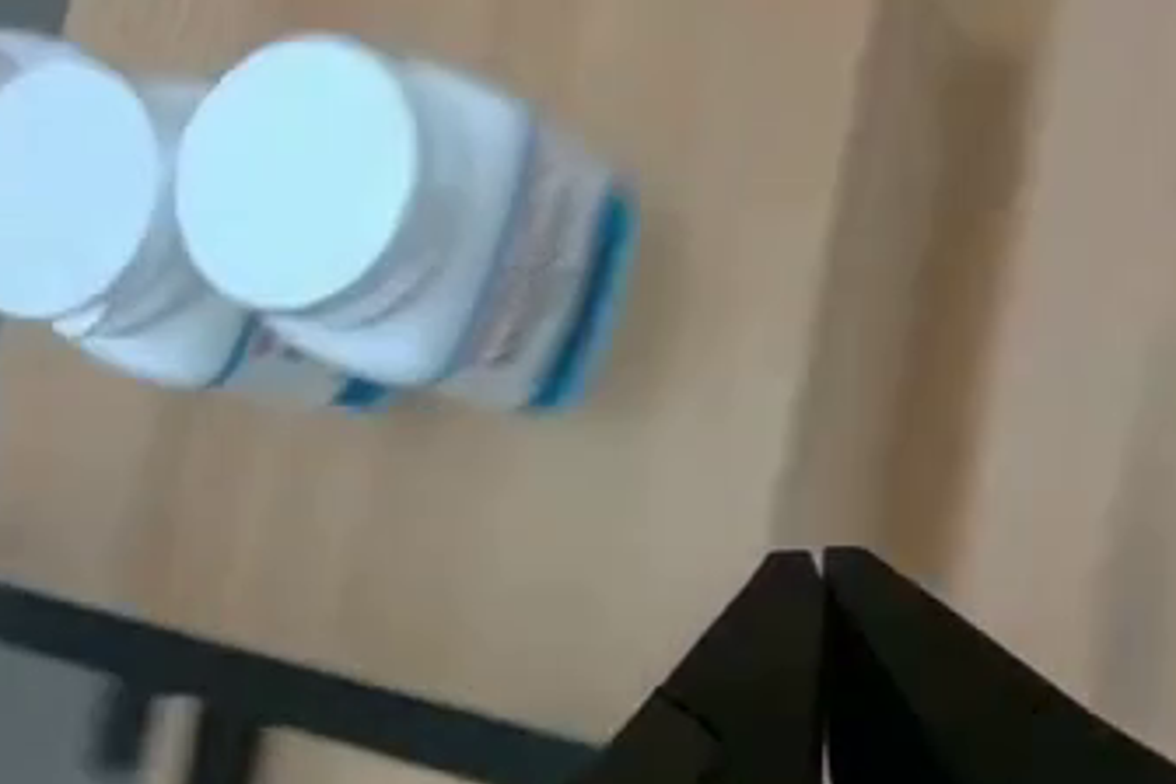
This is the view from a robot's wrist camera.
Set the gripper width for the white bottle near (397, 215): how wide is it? 4.6 cm.
